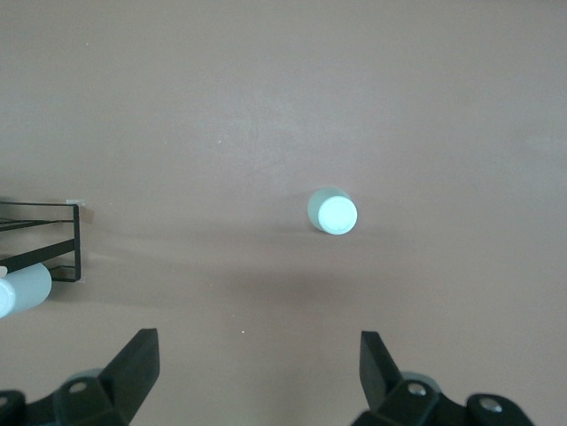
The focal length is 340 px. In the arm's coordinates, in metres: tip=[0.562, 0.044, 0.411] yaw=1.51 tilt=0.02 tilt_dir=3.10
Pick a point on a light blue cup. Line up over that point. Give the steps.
Light blue cup: at (331, 210)
Where the gripper would land: (277, 227)
Gap right in the image ~ 0.080 m
Gap up in the image ~ 0.034 m
Image right, in the arm's axes = (cos(yaw), sin(yaw)) = (cos(1.51), sin(1.51)) = (0.061, 0.998)
Image up, in the arm's axes = (-sin(yaw), cos(yaw)) = (-0.998, 0.061)
Move = gap right * image right + gap up * image up = 0.080 * (0.061, 0.998) + 0.034 * (-0.998, 0.061) = (-0.029, 0.082) m
Goal = tip + move = (0.562, 0.044) + (-0.029, 0.082) = (0.533, 0.126) m
Distance to move = sqrt((-0.029)**2 + 0.082**2) = 0.087 m
Already lined up (within 0.02 m)? 0.087 >= 0.02, so no
